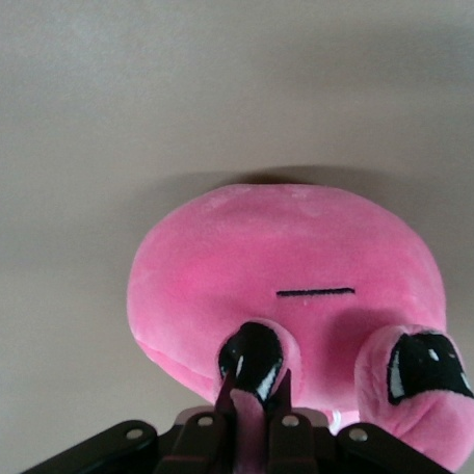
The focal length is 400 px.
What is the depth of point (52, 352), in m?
0.355
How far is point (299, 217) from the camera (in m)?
0.206
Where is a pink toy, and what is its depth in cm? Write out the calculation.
Location: (289, 281)
Edges: (177, 379), (443, 295)
Apparent size = sqrt((443 - 177)**2 + (379 - 295)**2) = 279 px
Actual size ~ 14.6 cm
Distance from the camera = focal length * actual size / apparent size = 400 * 14.6 / 279 = 20.9 cm
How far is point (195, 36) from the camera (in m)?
0.243
